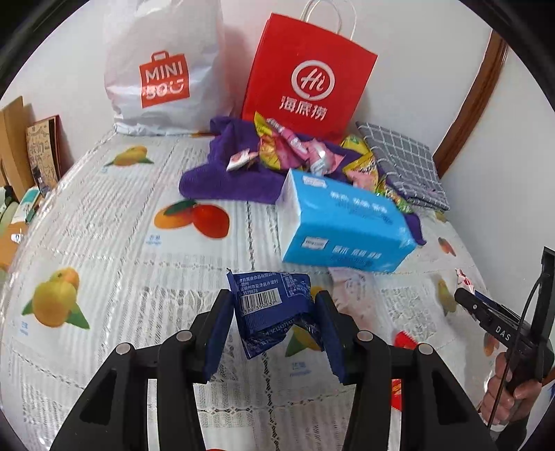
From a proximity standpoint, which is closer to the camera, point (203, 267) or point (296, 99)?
point (203, 267)

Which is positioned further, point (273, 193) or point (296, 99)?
point (296, 99)

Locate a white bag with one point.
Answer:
(163, 66)

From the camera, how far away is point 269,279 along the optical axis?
122mm

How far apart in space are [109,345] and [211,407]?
8.6 cm

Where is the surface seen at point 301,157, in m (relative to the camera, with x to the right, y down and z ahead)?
(0.037, -0.110, 0.267)

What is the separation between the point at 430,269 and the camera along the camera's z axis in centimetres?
27.7

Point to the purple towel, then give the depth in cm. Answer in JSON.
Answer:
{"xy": [225, 180], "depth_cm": 22.7}

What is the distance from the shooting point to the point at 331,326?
8.3 centimetres

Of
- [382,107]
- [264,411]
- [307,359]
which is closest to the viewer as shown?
[264,411]

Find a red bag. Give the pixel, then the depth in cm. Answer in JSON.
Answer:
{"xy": [309, 76], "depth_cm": 30.4}

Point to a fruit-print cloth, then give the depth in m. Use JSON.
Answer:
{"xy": [104, 243], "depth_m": 0.160}

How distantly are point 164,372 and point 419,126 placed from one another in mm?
774

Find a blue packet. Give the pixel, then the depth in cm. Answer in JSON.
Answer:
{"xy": [271, 309], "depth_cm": 10.6}

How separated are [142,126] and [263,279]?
1.243 feet

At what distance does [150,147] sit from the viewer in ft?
0.943

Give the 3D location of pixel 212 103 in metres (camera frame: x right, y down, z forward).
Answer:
(-0.108, -0.244, 0.312)

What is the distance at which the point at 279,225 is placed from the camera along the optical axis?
9.27 inches

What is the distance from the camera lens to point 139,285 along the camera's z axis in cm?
14.9

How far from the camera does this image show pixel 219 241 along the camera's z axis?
0.668ft

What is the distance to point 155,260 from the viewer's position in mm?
169

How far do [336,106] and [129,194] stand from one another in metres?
0.398

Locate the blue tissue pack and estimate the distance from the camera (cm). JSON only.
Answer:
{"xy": [347, 226], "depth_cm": 18.5}
